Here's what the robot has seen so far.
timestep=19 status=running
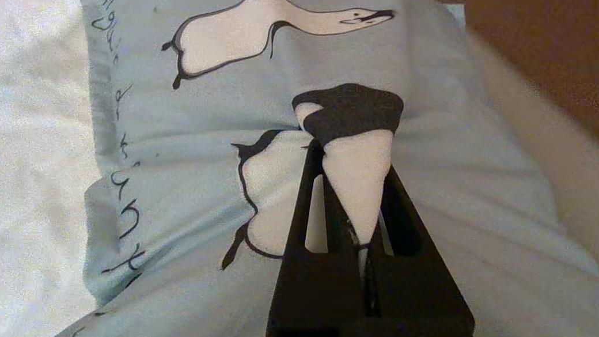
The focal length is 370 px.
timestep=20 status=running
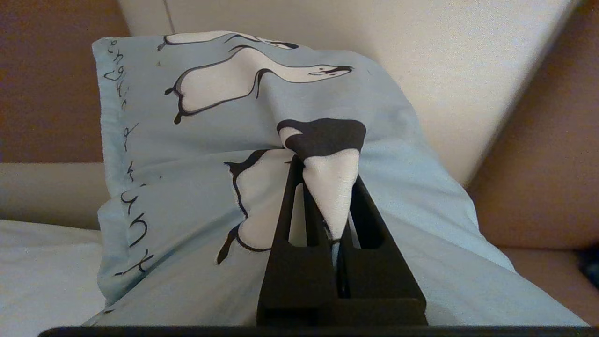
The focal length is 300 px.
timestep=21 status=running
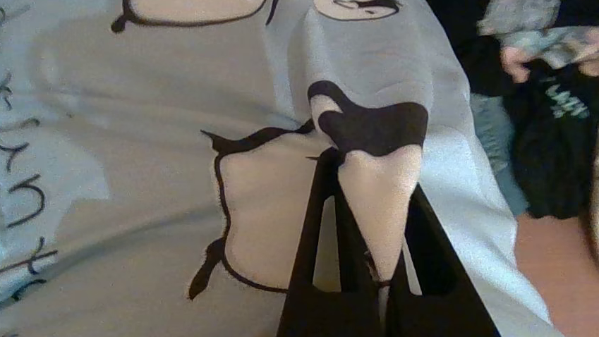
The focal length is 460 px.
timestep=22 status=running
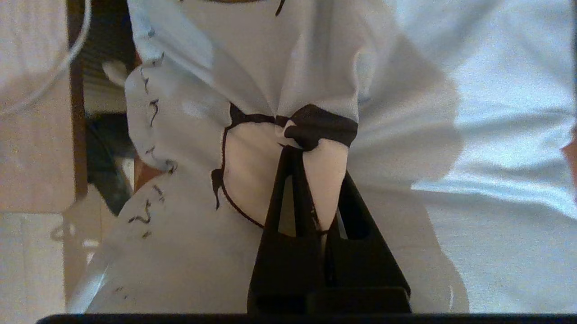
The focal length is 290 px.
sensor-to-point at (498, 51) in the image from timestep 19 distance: 19.6 inches.
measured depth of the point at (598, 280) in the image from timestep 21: 18.9 inches.
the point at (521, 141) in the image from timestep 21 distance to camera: 17.5 inches.
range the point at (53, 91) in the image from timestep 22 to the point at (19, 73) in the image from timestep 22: 1.2 inches.
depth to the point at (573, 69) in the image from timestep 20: 14.9 inches.
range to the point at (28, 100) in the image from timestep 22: 10.4 inches.
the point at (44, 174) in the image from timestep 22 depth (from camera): 10.8 inches.
